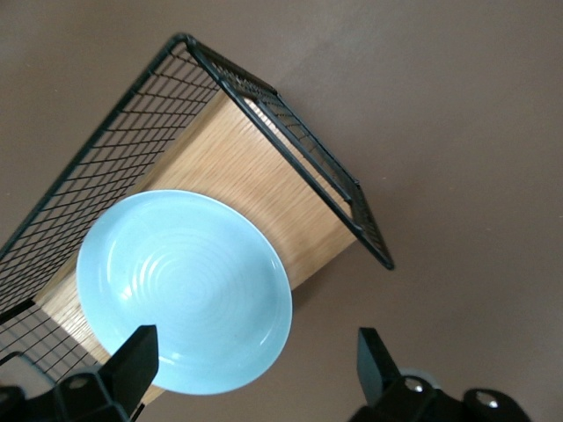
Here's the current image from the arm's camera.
For this image, determine the depth of the plate located at (185, 290).
Answer:
about 28.0 cm
What's farther from the viewpoint: the spot at pixel (59, 299) or the spot at pixel (108, 241)?
Answer:
the spot at pixel (59, 299)
Looking at this photo, what's the depth of the spot at pixel (498, 38)?
Answer:
about 35.2 cm
nearer the camera? the spot at pixel (113, 389) or the spot at pixel (540, 147)
Answer:
the spot at pixel (113, 389)
What's the z-distance of the spot at pixel (509, 268) from the camera?
Answer:
about 41.0 cm
how far the spot at pixel (108, 241) from the plate located at (185, 290)
Answer:
about 7.1 cm
please estimate depth for the spot at pixel (236, 214)
Answer:
about 24.8 cm
